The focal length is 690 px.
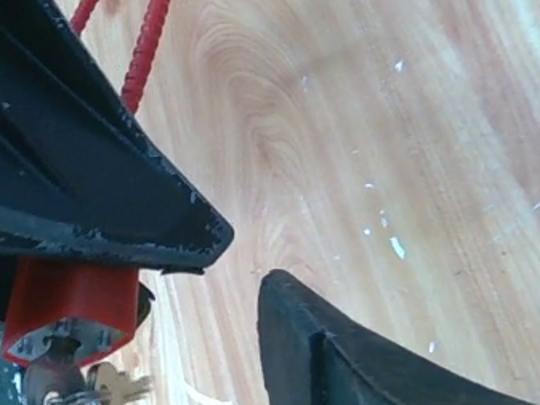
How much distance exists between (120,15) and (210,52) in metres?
0.065

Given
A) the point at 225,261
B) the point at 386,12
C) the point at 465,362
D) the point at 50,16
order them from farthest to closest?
the point at 225,261 > the point at 386,12 > the point at 465,362 > the point at 50,16

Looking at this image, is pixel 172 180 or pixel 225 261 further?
pixel 225 261

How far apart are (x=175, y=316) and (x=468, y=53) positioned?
166 millimetres

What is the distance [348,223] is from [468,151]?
0.171 ft

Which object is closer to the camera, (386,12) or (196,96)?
(386,12)

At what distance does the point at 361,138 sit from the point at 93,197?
0.551ft

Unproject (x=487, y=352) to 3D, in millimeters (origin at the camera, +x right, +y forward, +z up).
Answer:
(74, 255, -52)

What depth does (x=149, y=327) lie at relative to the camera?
32.4 cm

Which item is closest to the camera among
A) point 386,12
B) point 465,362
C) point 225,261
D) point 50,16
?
point 50,16

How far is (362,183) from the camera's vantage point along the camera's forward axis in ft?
0.926

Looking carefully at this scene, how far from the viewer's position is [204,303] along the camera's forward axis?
1.021ft

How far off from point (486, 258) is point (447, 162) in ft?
0.122

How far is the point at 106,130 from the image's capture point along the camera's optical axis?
14.4 cm

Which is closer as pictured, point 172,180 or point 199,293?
point 172,180

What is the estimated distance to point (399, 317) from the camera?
271mm

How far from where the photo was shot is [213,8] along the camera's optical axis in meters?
0.324

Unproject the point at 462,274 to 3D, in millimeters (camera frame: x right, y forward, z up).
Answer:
(67, 261, -26)

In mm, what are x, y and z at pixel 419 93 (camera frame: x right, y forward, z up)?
(55, 275, 42)

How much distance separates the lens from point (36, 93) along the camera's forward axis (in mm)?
138

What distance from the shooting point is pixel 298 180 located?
11.63 inches

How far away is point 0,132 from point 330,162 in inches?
7.06

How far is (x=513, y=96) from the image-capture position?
25.9 centimetres
